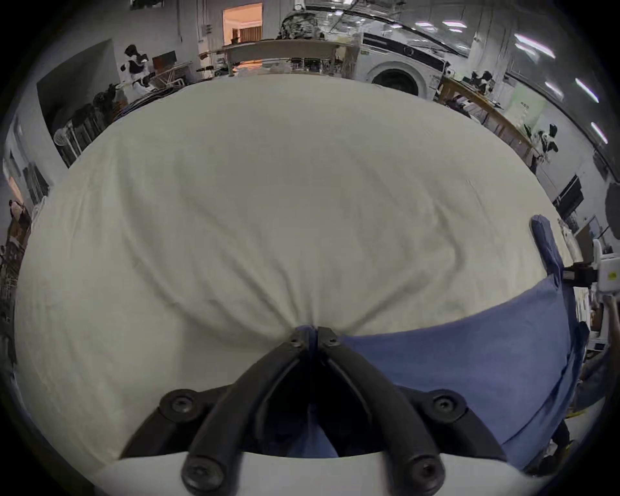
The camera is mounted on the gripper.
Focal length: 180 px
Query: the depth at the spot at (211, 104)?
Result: Approx. 26 centimeters.
